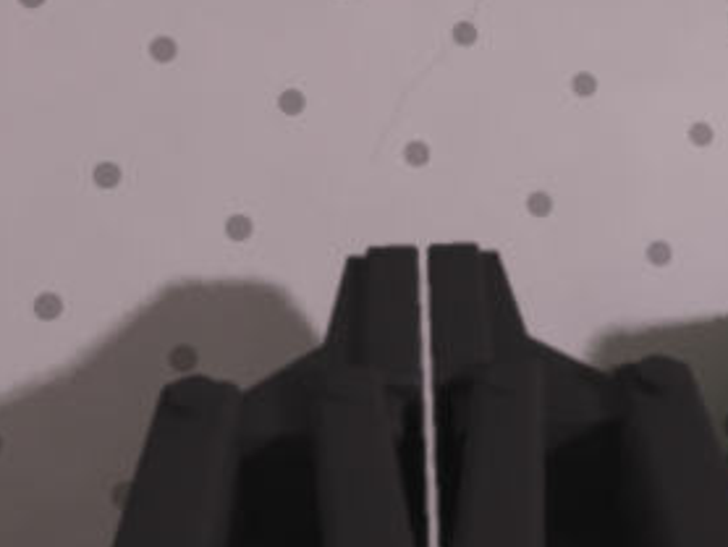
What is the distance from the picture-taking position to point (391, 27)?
6.77 inches

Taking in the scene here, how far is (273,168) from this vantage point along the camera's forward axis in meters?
0.169

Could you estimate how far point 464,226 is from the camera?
0.171 metres

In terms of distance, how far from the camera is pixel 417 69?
0.172 m
